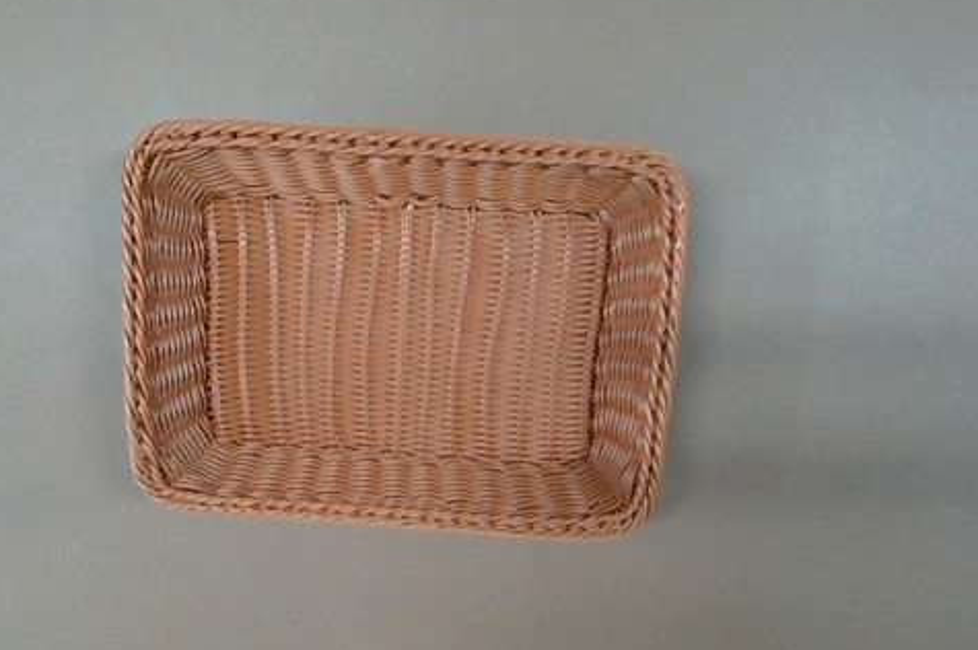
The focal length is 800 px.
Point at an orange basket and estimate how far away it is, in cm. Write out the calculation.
Pixel: (402, 328)
Opposite edges: (125, 311), (674, 346)
Apparent size = sqrt((674 - 125)**2 + (346 - 311)**2) = 550 px
Physical size ~ 34.4 cm
Distance from the camera = focal length * physical size / apparent size = 800 * 34.4 / 550 = 50.0 cm
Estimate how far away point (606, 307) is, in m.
0.544
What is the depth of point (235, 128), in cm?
47.6
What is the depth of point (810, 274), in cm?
54.1
